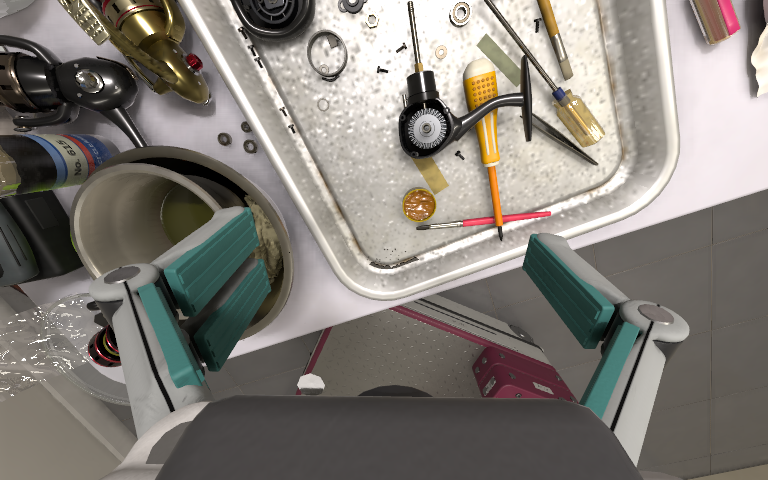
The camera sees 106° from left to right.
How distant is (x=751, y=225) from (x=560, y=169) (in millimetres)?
1390

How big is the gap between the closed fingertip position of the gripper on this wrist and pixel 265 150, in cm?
16.3

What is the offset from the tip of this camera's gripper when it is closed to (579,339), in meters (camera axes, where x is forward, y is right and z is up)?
(-0.038, 0.060, -0.028)

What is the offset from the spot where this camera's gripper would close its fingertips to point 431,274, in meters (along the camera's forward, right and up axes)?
(0.145, 0.042, -0.028)

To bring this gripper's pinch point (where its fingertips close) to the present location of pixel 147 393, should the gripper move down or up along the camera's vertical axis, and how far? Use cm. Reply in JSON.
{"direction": "down", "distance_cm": 2.3}

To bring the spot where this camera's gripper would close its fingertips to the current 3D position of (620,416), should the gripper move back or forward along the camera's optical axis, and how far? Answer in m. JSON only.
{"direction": "back", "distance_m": 0.075}

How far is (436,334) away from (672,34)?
84.7cm

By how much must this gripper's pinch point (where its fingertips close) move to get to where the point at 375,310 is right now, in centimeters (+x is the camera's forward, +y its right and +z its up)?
(18.1, -1.3, -7.2)

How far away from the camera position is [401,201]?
26.8cm

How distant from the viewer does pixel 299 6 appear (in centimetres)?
21.2

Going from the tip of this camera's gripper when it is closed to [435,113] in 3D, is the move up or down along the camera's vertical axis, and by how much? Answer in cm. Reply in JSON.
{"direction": "up", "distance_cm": 10.2}

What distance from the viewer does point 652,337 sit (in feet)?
0.249

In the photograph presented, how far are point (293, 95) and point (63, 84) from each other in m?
0.164

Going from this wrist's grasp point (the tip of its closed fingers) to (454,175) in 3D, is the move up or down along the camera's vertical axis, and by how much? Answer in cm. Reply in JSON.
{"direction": "up", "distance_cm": 6.3}

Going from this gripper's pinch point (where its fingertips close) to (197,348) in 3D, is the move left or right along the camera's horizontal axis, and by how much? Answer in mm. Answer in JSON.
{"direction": "left", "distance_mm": 70}

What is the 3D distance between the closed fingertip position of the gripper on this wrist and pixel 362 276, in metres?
0.156

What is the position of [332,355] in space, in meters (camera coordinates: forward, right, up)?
(0.966, -0.173, -0.387)

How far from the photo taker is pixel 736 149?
0.249 m

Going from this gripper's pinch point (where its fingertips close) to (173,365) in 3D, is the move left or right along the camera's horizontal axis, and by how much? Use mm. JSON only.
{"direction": "left", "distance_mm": 43}

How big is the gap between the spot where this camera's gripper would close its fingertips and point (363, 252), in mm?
157
